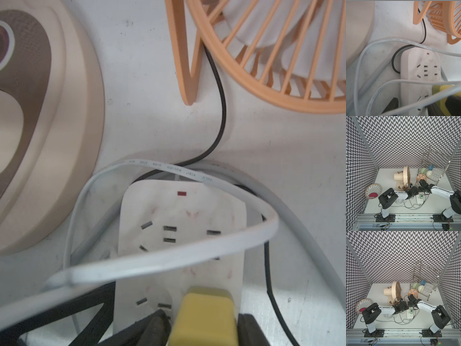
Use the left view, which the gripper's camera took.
Query: The gripper needs to line up with the plug seen at (201, 333); what side-to-side move does that take, in meters?
Result: Should be 0.005 m to the right.
